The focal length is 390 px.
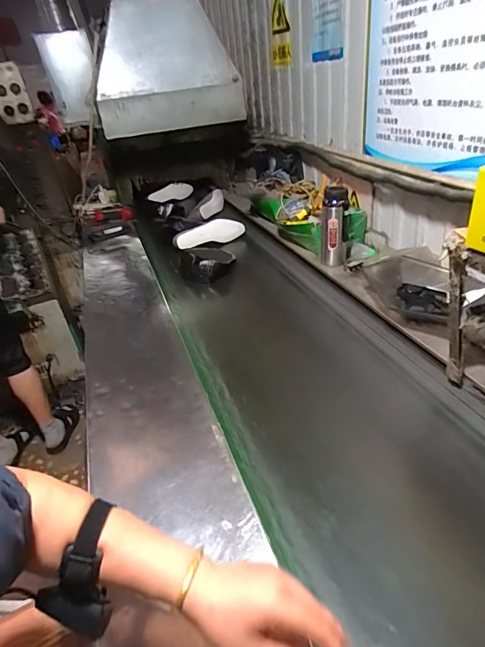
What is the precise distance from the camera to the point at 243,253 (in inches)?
62.33

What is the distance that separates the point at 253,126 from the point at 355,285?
127.9cm

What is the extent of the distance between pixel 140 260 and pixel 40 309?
2.319ft

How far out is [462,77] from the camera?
865 mm

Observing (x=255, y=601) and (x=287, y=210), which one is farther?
(x=287, y=210)

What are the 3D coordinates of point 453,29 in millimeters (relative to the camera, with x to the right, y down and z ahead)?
(461, -640, 854)

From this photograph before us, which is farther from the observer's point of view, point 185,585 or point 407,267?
point 407,267

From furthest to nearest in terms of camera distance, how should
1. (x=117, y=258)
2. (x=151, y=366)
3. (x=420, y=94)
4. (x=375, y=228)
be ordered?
(x=117, y=258), (x=375, y=228), (x=420, y=94), (x=151, y=366)

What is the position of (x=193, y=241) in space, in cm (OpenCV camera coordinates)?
(-18.9, -31.5, 150.7)

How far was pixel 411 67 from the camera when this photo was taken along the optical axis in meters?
0.99

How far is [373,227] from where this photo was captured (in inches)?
51.07

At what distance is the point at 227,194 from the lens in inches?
84.84

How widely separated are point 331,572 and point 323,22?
5.331ft

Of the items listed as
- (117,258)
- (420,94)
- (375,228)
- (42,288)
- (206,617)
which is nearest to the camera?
(206,617)

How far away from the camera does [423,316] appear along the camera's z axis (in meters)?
0.92

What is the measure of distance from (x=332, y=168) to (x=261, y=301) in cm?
56.4

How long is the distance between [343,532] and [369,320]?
1.952ft

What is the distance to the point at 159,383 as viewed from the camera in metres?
0.80

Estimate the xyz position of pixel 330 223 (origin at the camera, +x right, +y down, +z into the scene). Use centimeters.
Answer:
(26.2, -29.9, 117.2)

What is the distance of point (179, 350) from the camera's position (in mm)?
904

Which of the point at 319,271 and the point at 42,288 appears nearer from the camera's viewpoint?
the point at 319,271

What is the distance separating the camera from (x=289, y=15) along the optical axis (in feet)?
5.09

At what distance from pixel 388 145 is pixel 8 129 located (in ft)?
6.96
